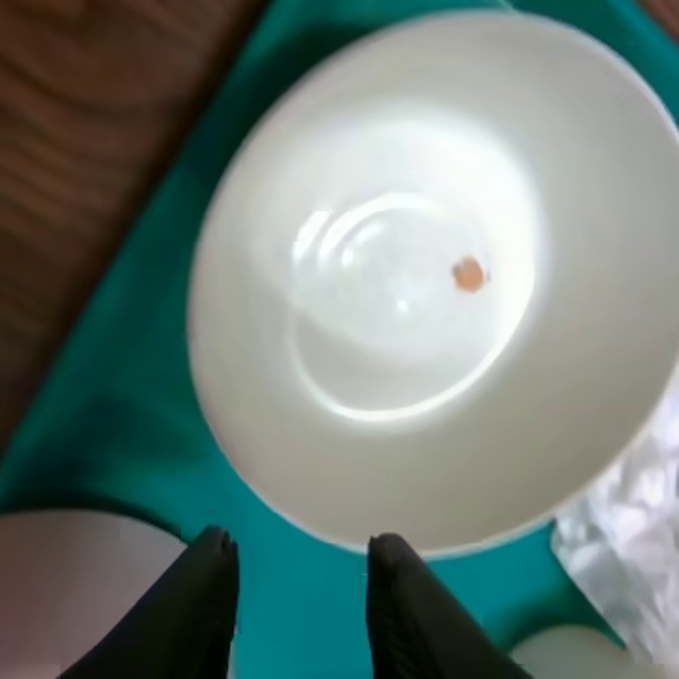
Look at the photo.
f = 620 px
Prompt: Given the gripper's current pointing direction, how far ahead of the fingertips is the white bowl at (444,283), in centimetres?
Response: 8.8

